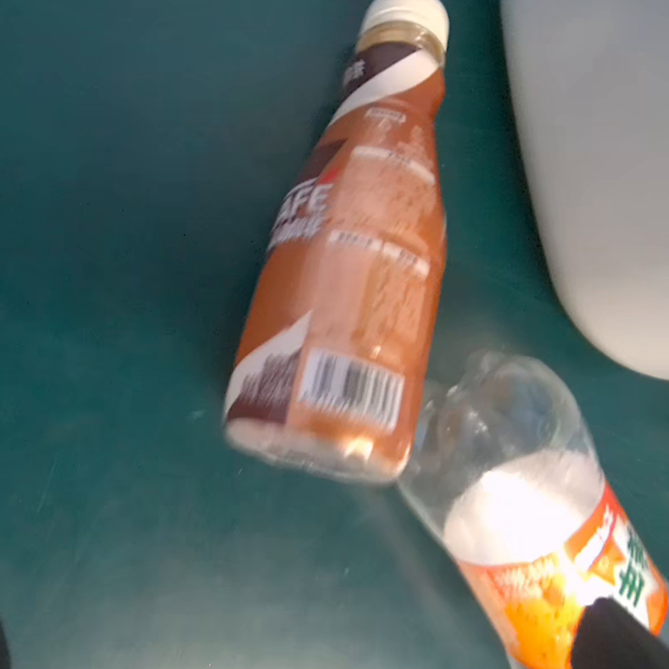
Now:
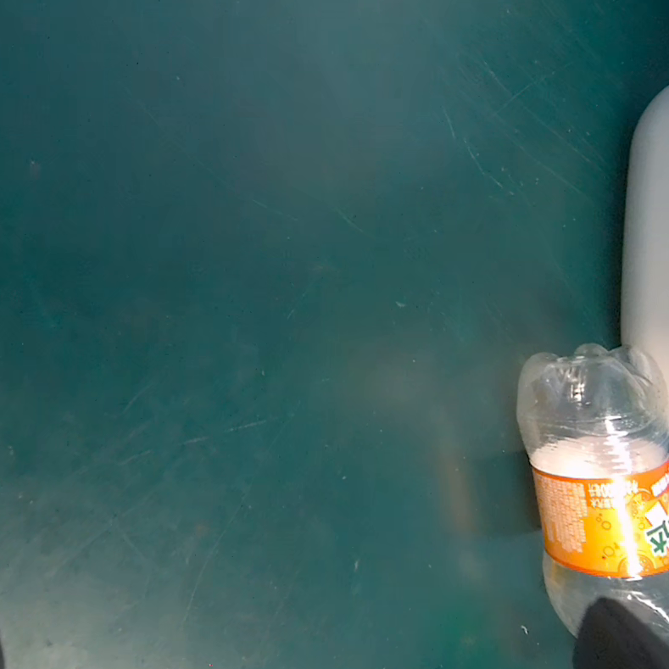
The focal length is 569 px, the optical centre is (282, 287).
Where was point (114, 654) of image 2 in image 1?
out of view
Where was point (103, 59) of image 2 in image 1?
out of view
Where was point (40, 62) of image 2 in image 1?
out of view
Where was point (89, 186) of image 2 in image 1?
out of view
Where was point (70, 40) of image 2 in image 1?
out of view
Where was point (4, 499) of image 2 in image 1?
out of view
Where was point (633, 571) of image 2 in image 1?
hidden
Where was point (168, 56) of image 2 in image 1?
out of view
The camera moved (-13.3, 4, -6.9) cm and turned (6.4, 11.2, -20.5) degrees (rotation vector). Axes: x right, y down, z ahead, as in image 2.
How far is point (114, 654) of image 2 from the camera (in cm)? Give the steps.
Match in image 1: out of view, so can't triangulate
Depth ≈ 18.7 cm
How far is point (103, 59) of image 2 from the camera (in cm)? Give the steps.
Match in image 1: out of view, so can't triangulate
Depth ≈ 19.9 cm
